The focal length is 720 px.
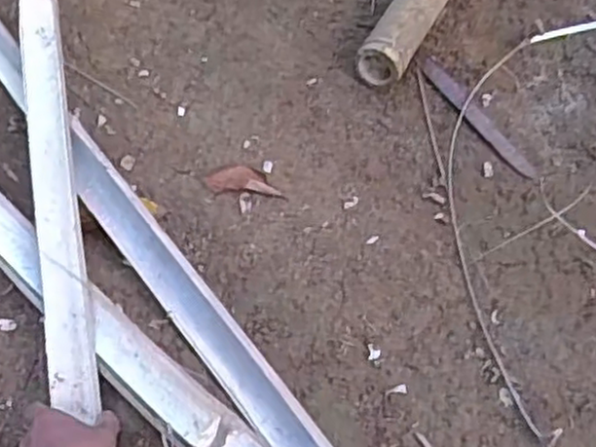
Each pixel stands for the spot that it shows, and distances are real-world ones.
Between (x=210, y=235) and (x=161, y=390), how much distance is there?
0.19 m

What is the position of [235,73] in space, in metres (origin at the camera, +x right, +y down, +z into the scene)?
(-0.076, -0.178, 0.873)

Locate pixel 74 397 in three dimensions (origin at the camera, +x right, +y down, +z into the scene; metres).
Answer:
(-0.201, 0.157, 0.635)

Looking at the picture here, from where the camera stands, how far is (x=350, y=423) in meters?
0.67

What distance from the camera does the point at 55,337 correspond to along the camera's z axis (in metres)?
0.66

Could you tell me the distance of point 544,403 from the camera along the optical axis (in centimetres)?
69.0

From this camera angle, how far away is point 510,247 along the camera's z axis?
776 millimetres

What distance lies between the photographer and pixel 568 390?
69.7 cm

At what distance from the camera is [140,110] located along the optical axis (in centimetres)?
85.2

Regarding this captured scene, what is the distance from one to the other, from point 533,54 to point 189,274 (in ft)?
1.71

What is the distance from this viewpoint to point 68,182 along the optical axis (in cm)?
72.4

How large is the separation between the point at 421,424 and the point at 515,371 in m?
0.11

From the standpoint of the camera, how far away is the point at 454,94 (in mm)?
878

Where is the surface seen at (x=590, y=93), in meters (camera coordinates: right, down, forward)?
(0.344, -0.151, 0.881)

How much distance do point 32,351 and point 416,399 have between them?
377mm

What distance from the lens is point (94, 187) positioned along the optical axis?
0.75 m

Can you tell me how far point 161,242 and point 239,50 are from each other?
0.30 meters

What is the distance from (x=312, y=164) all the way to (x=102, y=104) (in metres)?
0.26
